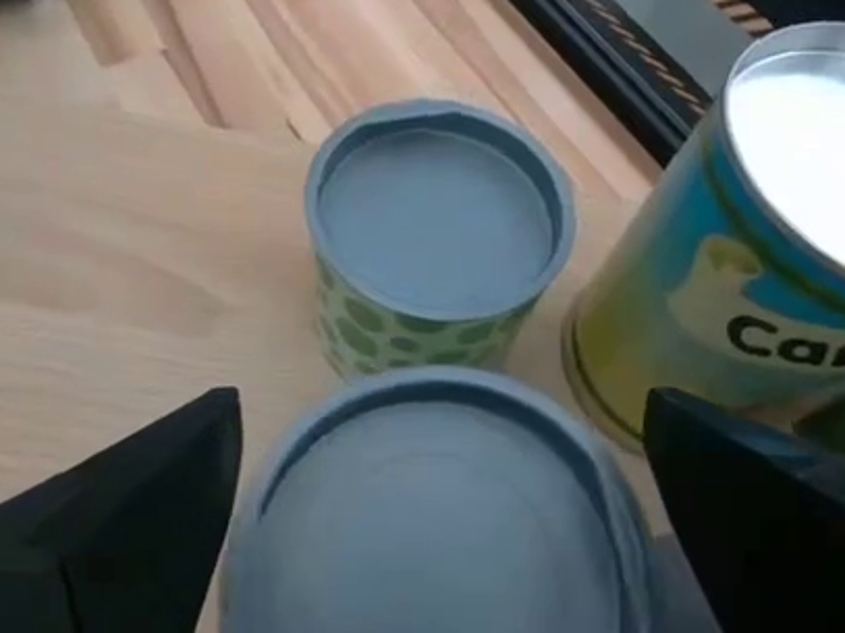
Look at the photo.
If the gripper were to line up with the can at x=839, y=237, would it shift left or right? right
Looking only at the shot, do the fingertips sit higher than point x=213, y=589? yes
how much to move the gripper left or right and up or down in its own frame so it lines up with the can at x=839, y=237 7.0 cm right, 2.4 cm up
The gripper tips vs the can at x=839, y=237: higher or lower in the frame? lower
